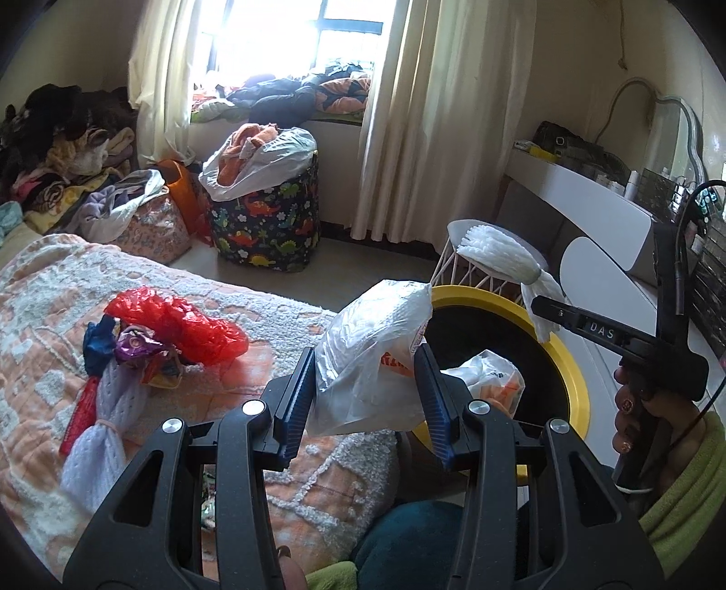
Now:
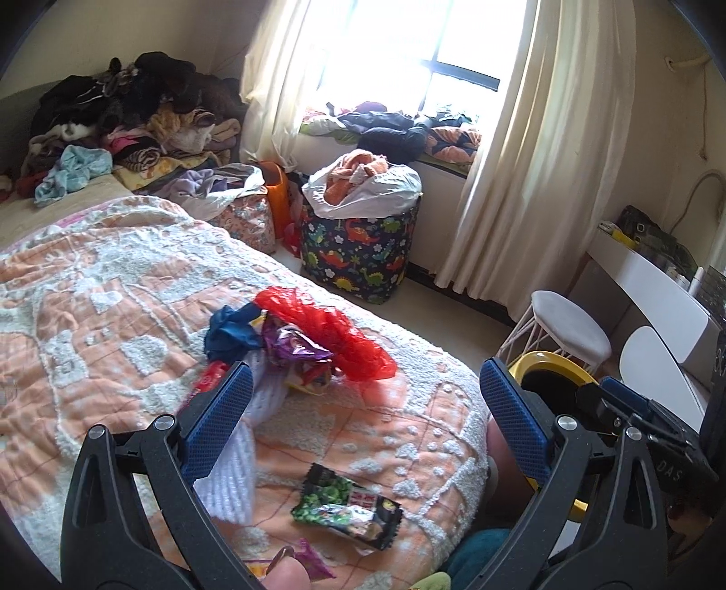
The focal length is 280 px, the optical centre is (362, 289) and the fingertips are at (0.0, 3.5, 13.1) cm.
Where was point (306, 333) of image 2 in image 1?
[147, 330]
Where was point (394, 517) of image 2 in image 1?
[261, 507]
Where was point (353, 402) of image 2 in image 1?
[211, 388]
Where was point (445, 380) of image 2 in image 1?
[319, 342]
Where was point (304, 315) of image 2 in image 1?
[143, 312]
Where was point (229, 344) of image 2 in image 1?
[95, 358]
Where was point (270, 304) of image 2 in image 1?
[116, 310]
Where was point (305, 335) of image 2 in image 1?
[144, 332]
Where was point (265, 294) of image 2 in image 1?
[113, 302]
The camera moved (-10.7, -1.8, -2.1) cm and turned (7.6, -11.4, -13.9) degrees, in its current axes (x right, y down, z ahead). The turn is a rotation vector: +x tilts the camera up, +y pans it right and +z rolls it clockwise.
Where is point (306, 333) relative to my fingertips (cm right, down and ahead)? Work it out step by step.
In image 1: (147, 330)
Lens distortion: too large to triangulate
Depth by eye ~ 24.7 cm
Right of the camera = (x - centre x) * depth / focal length = (306 - 362) * 24.7 / 280 = -4.9 cm
Down from the camera = (y - centre y) * depth / focal length = (333 - 289) * 24.7 / 280 = 3.9 cm
Offset = (right, down, depth) - fingertips = (-4.9, 3.9, 24.7) - (0.0, 3.5, 13.1) = (-4.9, 0.4, 11.6) cm
Would the fingertips close on that exact spot? no
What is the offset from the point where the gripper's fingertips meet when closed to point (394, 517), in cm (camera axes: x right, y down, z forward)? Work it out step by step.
In image 1: (261, 507)
Lens distortion: too large to triangulate
Depth by eye ~ 15.0 cm
Right of the camera ~ 2.3 cm
Down from the camera ~ 16.4 cm
Offset = (right, down, depth) - fingertips = (2.3, 16.4, 15.0) - (0.0, 3.5, 13.1) = (2.3, 12.9, 1.9) cm
Would the fingertips close on that exact spot? no
